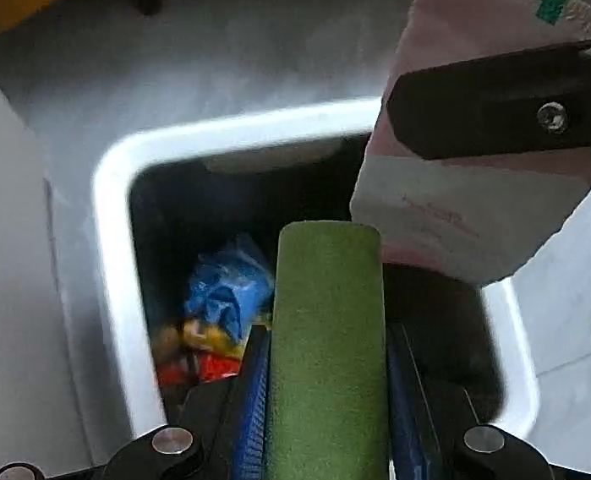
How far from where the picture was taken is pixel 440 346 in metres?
0.342

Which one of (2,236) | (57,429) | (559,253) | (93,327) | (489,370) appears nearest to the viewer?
(489,370)

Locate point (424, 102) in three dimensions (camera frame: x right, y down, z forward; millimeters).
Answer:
(26, -28, 102)

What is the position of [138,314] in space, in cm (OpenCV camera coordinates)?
(-7.7, 3.7, 24.6)

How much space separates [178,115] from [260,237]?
0.704 ft

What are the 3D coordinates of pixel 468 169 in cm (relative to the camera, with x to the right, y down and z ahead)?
(4.0, -1.6, 11.5)

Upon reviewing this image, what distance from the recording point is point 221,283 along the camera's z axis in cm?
45.8

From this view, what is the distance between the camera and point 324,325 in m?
0.109

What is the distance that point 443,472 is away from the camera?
7.2cm

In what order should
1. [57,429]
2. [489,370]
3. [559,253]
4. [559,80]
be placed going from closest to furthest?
[559,80] → [489,370] → [57,429] → [559,253]

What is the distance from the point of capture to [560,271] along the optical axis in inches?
23.81

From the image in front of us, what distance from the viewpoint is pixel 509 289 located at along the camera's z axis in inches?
10.64

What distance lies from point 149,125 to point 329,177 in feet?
1.031

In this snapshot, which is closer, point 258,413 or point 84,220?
point 258,413

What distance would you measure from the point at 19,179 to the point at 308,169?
0.248 m

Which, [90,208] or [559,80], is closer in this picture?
[559,80]

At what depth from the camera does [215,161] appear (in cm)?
28.2

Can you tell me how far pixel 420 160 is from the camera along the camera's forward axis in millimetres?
120

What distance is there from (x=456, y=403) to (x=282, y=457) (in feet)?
0.111

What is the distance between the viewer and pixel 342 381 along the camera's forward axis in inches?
4.00

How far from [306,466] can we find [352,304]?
1.45 inches

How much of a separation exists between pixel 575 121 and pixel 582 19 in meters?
0.026

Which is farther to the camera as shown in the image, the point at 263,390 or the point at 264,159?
the point at 264,159
